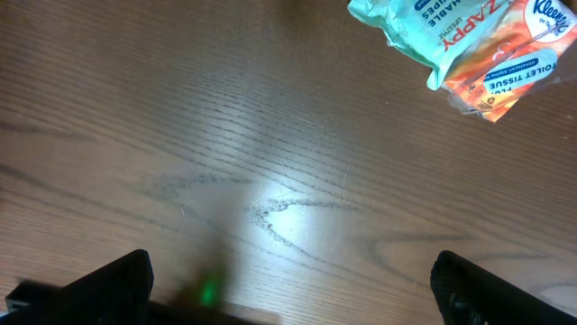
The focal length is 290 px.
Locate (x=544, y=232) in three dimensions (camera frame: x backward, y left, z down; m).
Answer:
(-0.281, -0.245, 0.067)

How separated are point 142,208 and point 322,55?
0.713 ft

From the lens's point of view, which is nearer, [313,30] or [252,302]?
[313,30]

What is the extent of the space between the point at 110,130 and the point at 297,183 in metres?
0.17

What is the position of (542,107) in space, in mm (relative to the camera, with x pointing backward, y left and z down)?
(-228, -197, -43)

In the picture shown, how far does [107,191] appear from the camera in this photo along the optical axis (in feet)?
0.90

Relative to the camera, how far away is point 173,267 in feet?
1.03

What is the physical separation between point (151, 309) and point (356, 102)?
33.1 centimetres

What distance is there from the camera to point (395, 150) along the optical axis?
0.811 feet

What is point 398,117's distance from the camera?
0.771 ft

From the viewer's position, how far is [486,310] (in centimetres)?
6.9

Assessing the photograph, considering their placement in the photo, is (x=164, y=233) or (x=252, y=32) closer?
(x=252, y=32)

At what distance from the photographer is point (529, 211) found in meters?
0.27

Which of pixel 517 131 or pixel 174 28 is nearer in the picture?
pixel 174 28

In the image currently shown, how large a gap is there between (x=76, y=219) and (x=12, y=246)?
0.09 m

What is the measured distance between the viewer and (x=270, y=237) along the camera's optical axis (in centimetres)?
29.2

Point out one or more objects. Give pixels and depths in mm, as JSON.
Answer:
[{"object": "teal packet", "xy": [410, 26], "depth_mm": 177}, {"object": "orange packet", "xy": [500, 67], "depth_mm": 186}]

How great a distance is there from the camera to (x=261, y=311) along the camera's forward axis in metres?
0.34
